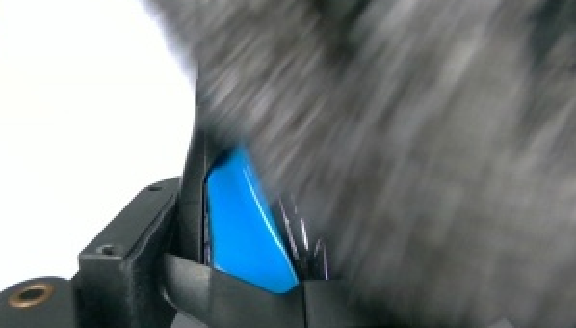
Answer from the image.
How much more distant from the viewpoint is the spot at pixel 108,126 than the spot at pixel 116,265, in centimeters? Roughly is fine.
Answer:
about 6cm
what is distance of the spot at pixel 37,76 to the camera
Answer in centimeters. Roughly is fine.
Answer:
about 13cm
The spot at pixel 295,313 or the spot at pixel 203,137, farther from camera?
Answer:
the spot at pixel 203,137
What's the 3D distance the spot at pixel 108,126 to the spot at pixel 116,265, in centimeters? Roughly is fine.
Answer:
about 7cm
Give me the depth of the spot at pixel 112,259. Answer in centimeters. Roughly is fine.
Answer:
about 6cm
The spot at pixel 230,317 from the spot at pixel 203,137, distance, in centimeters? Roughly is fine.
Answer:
about 4cm
